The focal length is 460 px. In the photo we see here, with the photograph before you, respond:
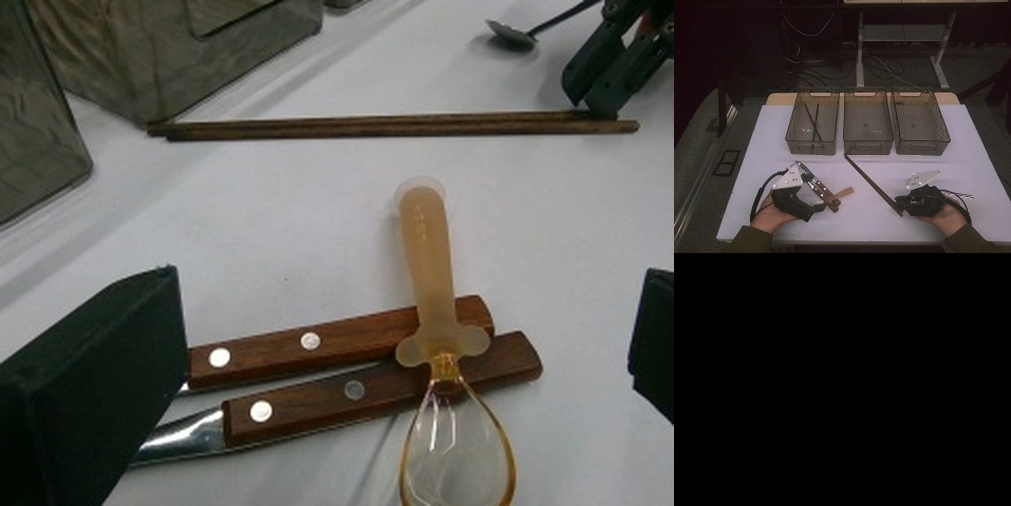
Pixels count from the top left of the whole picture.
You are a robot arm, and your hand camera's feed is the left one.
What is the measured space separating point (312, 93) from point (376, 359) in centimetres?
16.5

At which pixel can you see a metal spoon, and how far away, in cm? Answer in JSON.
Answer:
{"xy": [515, 33], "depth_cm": 29.6}

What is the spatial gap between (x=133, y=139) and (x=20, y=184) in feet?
0.182

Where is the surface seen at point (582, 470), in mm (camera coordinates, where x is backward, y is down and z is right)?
(-129, 64, 72)

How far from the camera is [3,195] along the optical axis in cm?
17.3

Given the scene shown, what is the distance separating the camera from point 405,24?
31.9 centimetres

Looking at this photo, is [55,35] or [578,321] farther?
[55,35]

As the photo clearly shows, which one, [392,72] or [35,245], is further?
[392,72]

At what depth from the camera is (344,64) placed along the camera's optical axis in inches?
10.90

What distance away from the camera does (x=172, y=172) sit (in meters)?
0.206

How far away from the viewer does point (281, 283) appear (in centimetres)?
16.9

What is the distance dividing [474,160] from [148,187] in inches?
5.93

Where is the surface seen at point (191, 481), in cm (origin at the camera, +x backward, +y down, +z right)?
(-12.4, 6.1, -3.9)

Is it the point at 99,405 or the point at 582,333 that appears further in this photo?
the point at 582,333

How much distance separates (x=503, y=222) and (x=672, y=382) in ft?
0.436

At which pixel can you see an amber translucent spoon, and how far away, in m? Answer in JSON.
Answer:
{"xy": [441, 349], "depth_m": 0.130}

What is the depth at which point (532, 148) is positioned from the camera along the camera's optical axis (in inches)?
9.14

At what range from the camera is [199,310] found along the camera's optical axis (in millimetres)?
160

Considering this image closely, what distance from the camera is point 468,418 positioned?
121 mm

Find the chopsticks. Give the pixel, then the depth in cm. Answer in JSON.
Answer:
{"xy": [395, 127], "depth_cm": 23.0}
